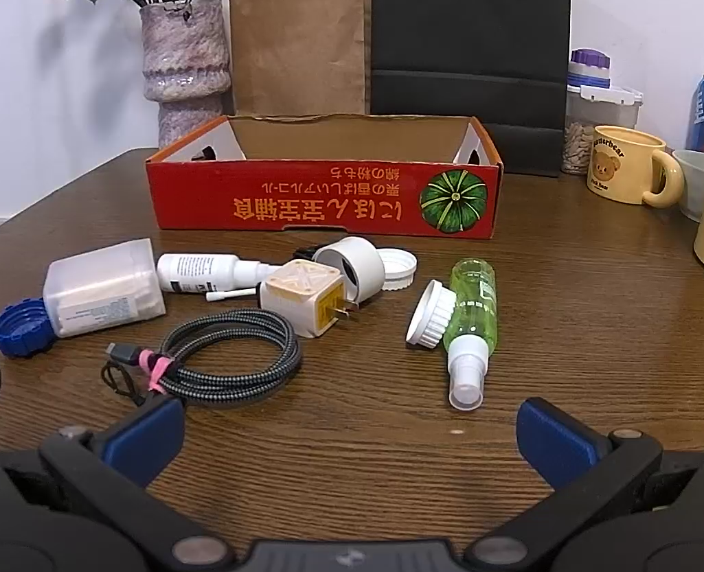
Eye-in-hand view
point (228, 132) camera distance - 639 millimeters
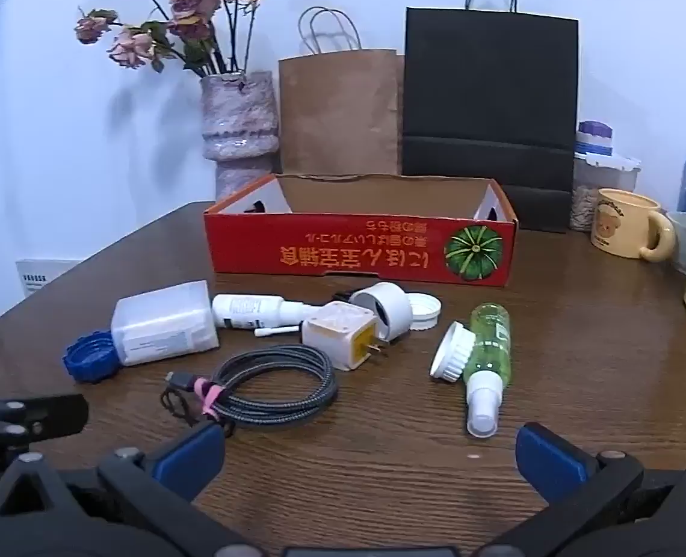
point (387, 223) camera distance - 434 millimeters
